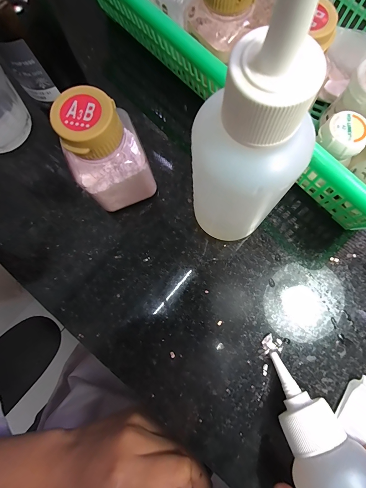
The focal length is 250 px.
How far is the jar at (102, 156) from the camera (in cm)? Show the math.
Edges: (75, 86), (127, 207)
Actual size: about 7.7 cm
Size in the image = sqrt((127 - 75)^2 + (207 - 86)^2) = 132 px
Depth = focal length * actual size / size in the image = 250 * 7.7 / 132 = 14.6 cm
